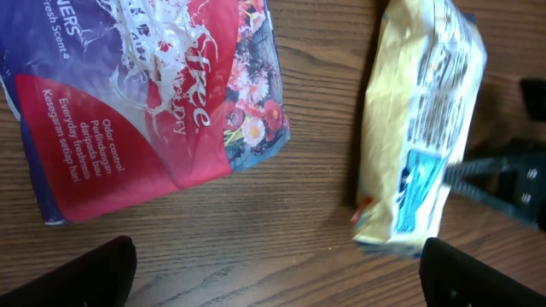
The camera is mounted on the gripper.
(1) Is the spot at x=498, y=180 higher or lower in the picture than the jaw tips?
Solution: higher
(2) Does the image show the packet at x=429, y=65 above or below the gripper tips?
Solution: above
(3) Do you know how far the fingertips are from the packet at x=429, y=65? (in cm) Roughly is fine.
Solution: 19
